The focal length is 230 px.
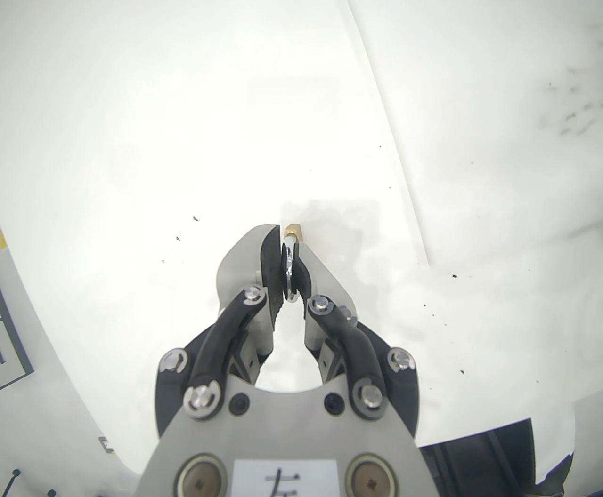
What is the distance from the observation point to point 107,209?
19.0 centimetres

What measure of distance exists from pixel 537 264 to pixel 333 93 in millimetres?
189

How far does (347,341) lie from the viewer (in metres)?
0.072

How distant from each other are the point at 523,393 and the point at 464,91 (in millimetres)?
242

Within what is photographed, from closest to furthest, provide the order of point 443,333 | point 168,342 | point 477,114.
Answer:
1. point 477,114
2. point 443,333
3. point 168,342

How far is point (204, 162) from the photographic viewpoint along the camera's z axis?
0.171 meters

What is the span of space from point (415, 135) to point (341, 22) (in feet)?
0.294

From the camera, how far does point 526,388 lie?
0.557 feet

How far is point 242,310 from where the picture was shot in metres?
0.074

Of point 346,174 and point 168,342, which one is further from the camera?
point 168,342

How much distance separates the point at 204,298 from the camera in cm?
19.4

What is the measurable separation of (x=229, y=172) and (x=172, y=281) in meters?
0.107

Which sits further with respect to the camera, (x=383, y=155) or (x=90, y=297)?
(x=90, y=297)

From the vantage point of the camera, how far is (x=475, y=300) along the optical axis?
162mm

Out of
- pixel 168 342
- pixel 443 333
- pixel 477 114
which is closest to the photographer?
pixel 477 114

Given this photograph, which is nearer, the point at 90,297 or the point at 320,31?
the point at 320,31

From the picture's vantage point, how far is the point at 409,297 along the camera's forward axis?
0.553 ft

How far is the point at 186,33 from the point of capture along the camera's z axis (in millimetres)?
154

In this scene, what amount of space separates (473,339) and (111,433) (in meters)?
0.404

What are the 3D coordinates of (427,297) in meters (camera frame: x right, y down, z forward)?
(0.101, 0.037, 0.167)

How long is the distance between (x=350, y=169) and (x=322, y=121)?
0.038 meters

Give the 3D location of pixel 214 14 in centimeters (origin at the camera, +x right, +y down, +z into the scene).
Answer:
(-5.6, -16.8, 15.0)

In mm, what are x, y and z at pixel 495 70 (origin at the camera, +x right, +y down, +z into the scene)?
(132, -115, 131)
